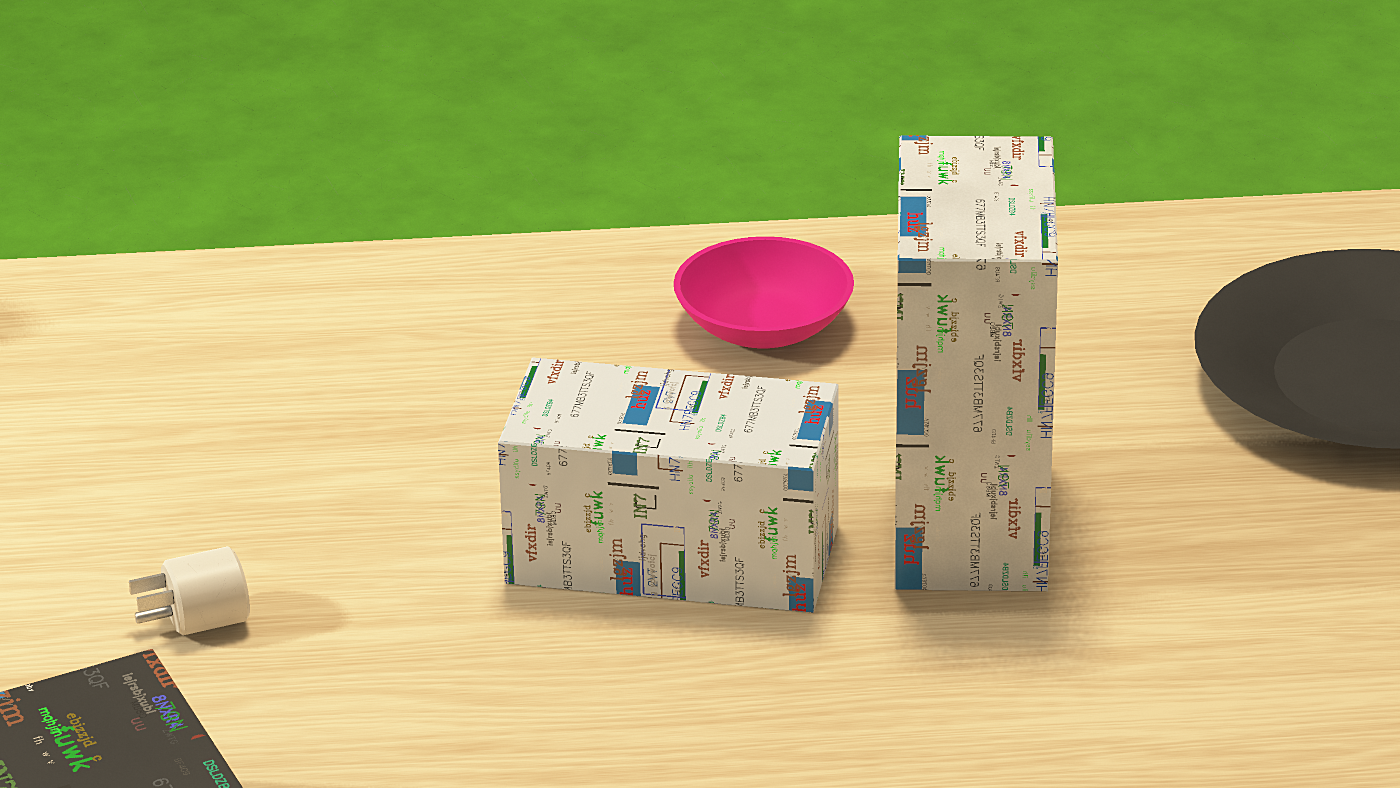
From where the camera stands, is the bowl at (763, 290) or the spot at pixel (1011, 301) closer?
a. the bowl at (763, 290)
b. the spot at pixel (1011, 301)
Answer: b.
From where the camera stands, is the spot at pixel (807, 211) or the plug at (195, 592) closer?
a. the plug at (195, 592)
b. the spot at pixel (807, 211)
Answer: a.
From where the camera stands, is the spot at pixel (1073, 278) or the spot at pixel (560, 165) closer?
a. the spot at pixel (1073, 278)
b. the spot at pixel (560, 165)
Answer: a.
From where the camera stands, is the box at (670, 484) or the spot at pixel (636, 211) closer?
a. the box at (670, 484)
b. the spot at pixel (636, 211)
Answer: a.
